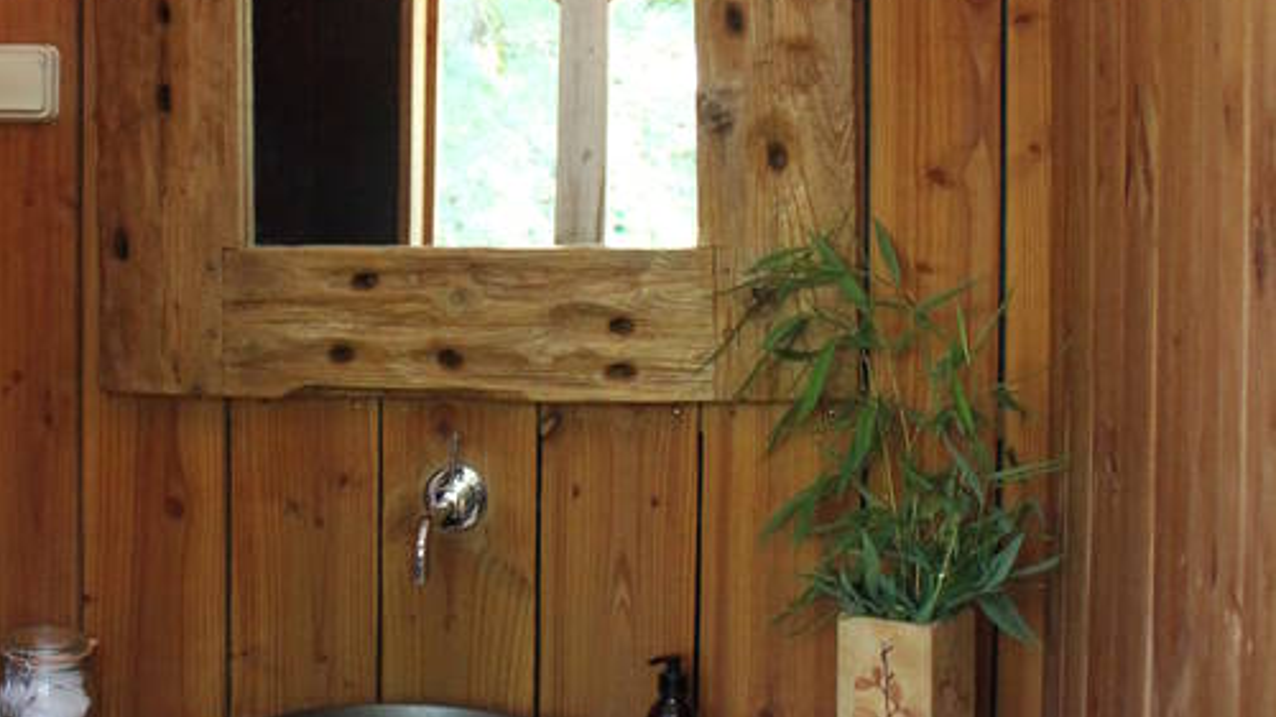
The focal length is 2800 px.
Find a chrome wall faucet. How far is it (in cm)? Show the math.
Location: (447, 503)
Edge pixels: (414, 583), (460, 435)
Size in pixels = sqrt((460 - 414)^2 + (583 - 435)^2) = 155 px
Physical size ≈ 16.0 cm
Distance = focal length * physical size / size in pixels = 2800 * 16.0 / 155 = 289.0 cm
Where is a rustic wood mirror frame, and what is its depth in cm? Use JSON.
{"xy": [200, 6], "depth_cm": 292.9}
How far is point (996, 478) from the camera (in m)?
2.762
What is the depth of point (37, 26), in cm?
300.1
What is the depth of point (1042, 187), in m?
2.835
